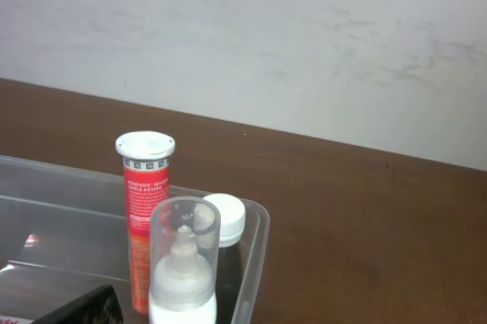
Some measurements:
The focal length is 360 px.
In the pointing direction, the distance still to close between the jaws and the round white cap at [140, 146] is 129 mm.
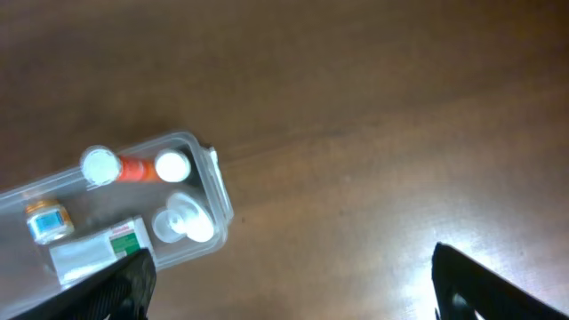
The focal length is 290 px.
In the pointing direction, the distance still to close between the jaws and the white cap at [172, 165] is 189 mm.
